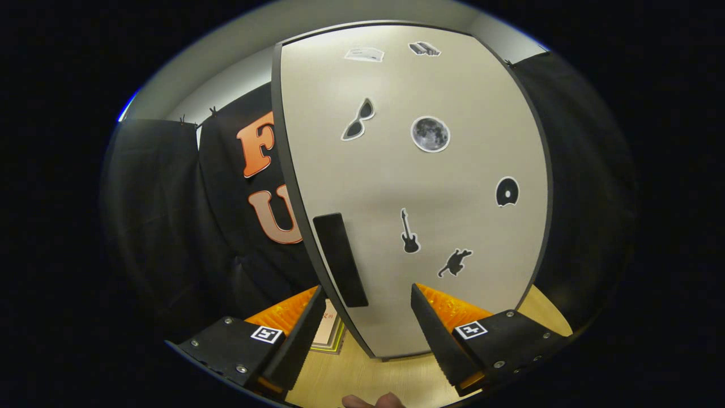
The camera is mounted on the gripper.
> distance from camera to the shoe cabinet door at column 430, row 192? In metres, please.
0.202 metres
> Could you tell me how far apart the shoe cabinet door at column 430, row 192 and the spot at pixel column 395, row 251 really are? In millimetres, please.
91 millimetres
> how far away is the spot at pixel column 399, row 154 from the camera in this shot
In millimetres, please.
191 millimetres
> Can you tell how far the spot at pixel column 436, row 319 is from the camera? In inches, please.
3.3 inches
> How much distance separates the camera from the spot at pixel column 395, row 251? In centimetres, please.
22.3 centimetres
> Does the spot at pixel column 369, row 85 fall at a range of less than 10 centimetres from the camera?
No
